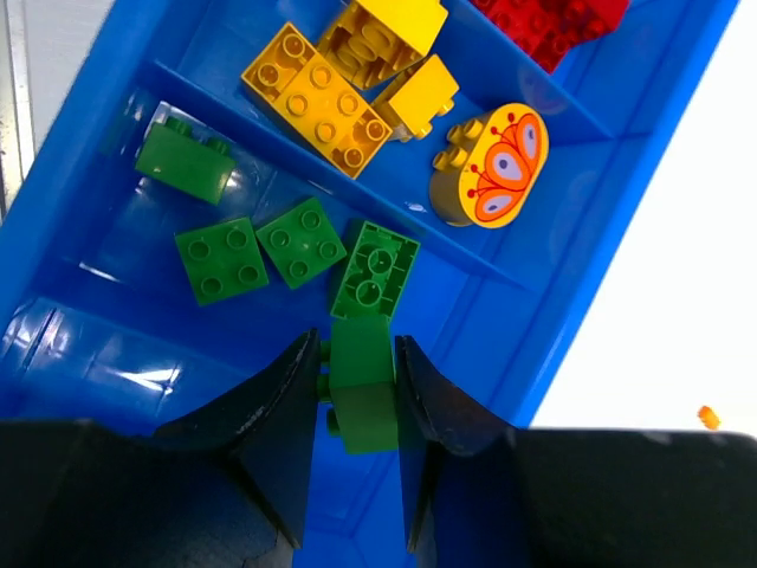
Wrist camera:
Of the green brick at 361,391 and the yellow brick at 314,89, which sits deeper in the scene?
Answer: the yellow brick
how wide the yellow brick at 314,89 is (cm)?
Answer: 3.1 cm
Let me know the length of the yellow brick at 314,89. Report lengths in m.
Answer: 0.063 m
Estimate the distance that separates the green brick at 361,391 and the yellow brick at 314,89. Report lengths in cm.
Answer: 13.4 cm
